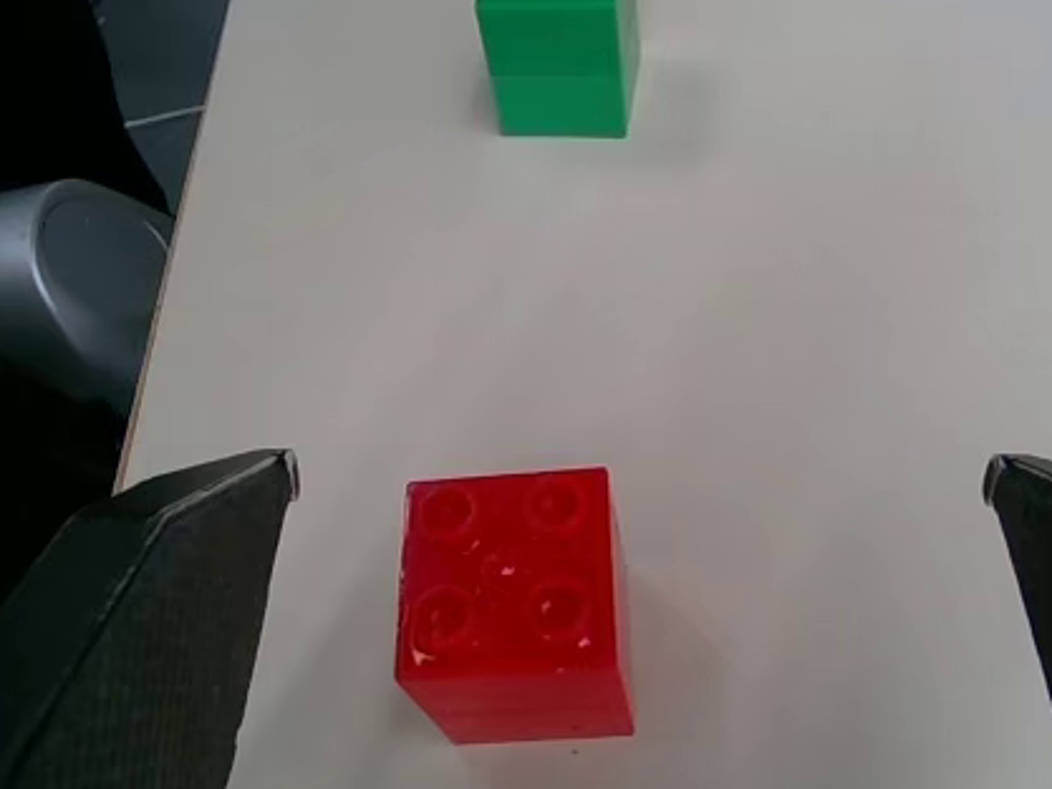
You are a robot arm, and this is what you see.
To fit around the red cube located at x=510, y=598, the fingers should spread 30 mm.
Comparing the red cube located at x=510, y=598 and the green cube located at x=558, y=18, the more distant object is the green cube.
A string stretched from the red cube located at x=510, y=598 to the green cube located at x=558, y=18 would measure 131 mm.
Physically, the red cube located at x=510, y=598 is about 42 mm in length.
